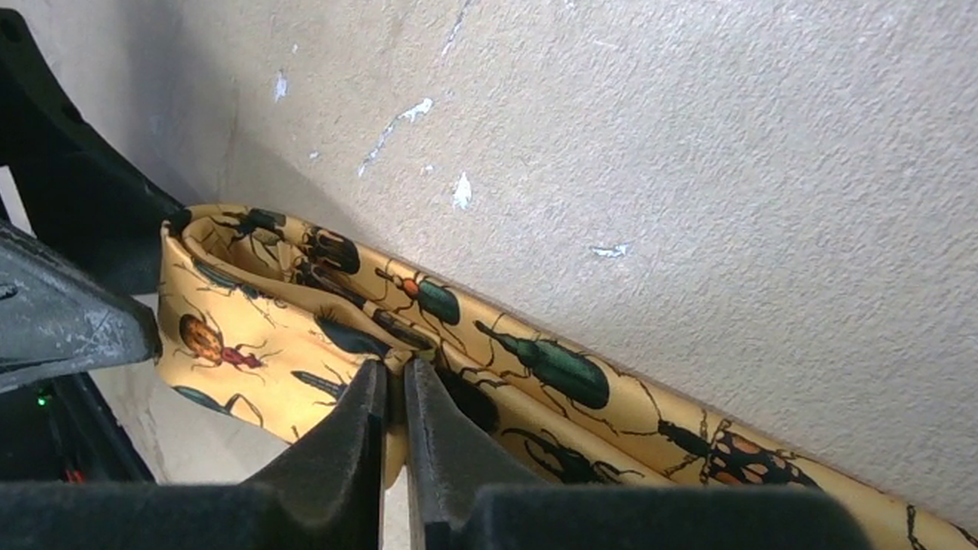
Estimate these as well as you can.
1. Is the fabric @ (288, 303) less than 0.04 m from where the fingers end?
yes
